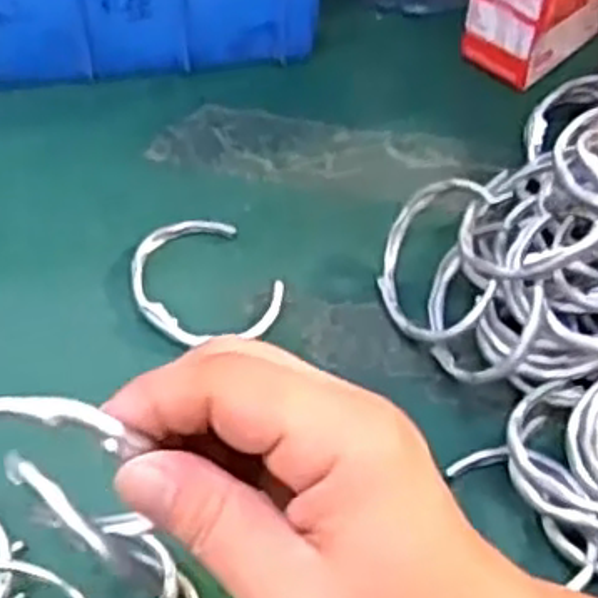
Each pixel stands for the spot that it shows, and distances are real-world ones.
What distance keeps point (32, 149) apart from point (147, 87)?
6.4cm

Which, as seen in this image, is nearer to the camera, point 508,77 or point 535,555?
point 535,555

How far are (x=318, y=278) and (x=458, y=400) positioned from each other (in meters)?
0.08

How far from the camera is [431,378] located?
15.50 inches

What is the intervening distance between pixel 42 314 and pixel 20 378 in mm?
29

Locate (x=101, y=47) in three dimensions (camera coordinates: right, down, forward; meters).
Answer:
(-0.092, -0.117, 0.473)

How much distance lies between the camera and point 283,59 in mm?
497

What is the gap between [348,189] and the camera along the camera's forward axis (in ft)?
1.49

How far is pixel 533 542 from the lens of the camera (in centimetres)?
35.3

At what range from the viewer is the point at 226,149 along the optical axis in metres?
0.47

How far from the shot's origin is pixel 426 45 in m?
0.53

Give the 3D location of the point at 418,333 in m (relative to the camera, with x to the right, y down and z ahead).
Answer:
(0.047, 0.013, 0.400)

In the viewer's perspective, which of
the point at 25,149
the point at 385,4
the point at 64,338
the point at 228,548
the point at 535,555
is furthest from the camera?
the point at 385,4

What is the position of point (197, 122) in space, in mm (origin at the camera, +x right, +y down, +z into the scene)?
(-47, -82, 475)

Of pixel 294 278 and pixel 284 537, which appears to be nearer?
pixel 284 537

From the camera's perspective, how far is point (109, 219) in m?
0.44

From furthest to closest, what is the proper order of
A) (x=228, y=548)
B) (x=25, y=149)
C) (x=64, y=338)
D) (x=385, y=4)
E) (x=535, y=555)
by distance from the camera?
(x=385, y=4)
(x=25, y=149)
(x=64, y=338)
(x=535, y=555)
(x=228, y=548)

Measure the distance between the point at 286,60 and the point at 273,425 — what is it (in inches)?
11.57

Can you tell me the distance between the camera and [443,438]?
0.38 m

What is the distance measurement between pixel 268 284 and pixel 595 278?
129mm

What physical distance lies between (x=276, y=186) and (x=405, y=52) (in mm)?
122

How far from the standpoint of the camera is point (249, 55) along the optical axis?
494 mm

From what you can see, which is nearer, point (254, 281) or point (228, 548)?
point (228, 548)
